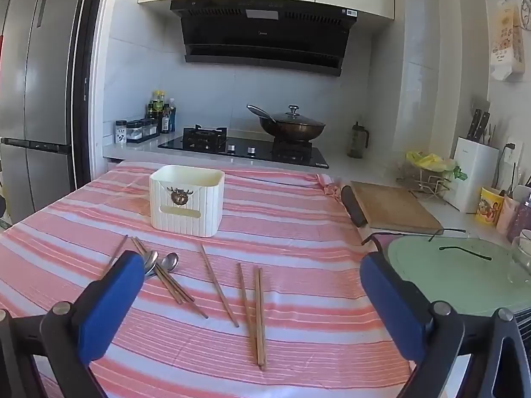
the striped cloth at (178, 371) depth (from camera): 9.7 inches
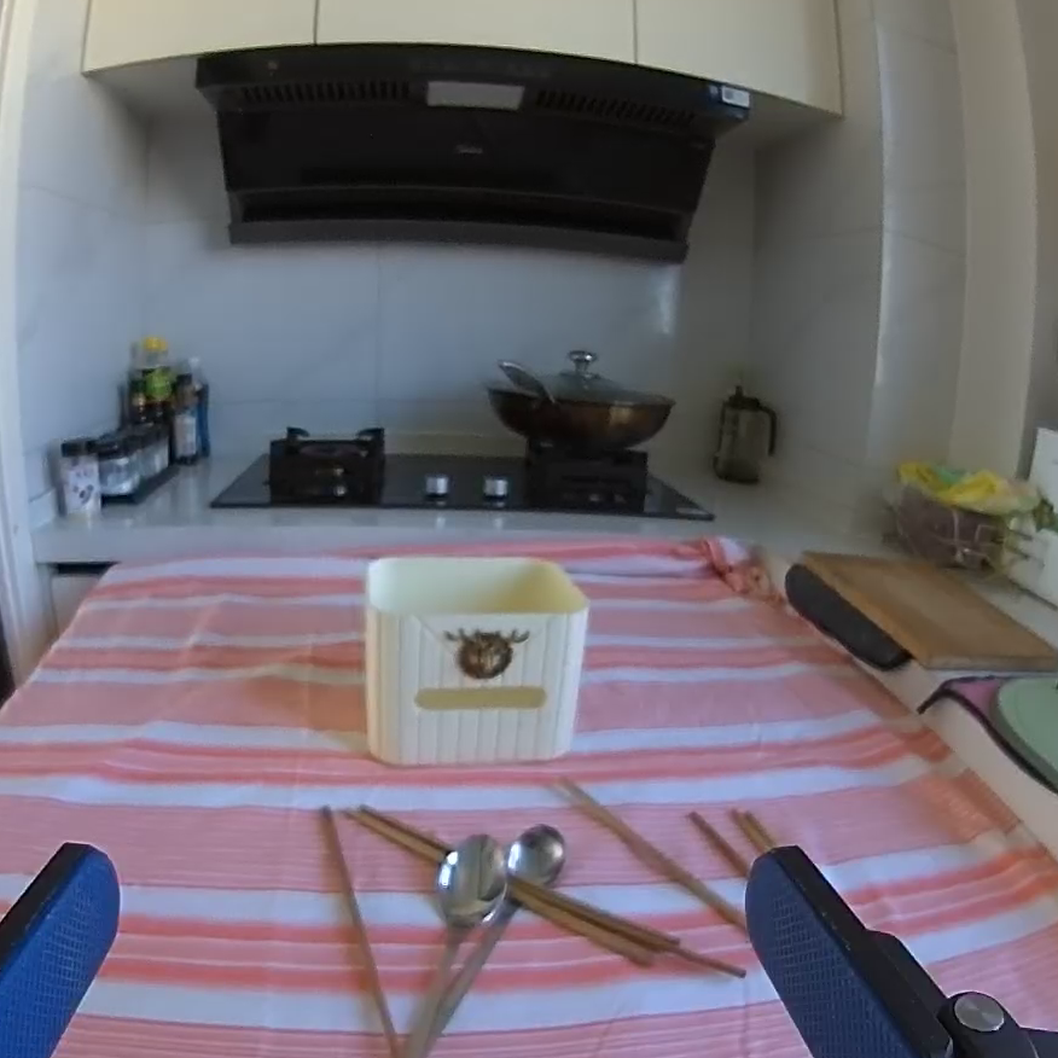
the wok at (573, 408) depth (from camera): 42.2 inches
